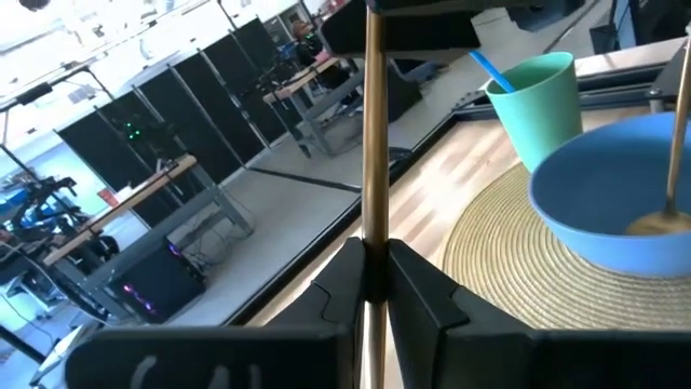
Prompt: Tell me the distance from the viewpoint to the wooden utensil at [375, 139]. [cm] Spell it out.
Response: ten centimetres

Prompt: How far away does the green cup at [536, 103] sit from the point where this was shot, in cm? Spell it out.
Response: thirty-four centimetres

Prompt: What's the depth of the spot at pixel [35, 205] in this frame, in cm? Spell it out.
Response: three hundred ten centimetres

